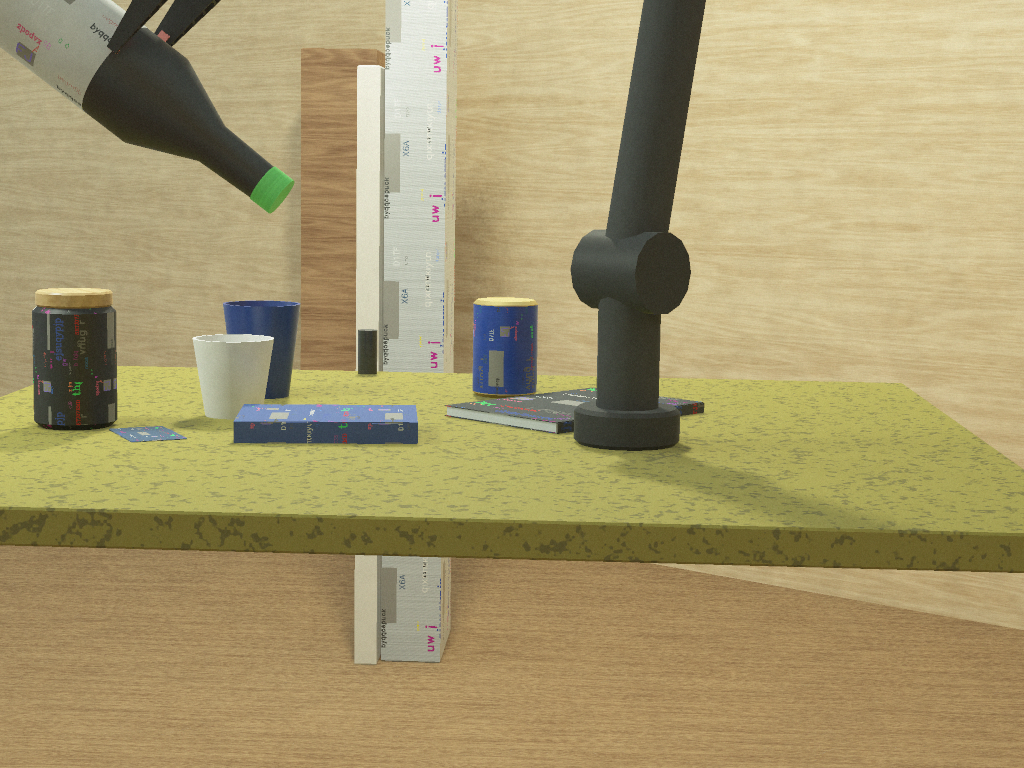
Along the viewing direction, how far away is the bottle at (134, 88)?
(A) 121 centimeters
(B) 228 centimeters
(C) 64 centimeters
(A)
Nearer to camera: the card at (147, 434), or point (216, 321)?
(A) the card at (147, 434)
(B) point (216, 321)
(A)
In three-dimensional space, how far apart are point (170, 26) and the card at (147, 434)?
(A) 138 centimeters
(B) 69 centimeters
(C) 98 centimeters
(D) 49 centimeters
(D)
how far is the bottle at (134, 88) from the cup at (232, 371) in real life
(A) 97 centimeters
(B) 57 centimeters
(B)
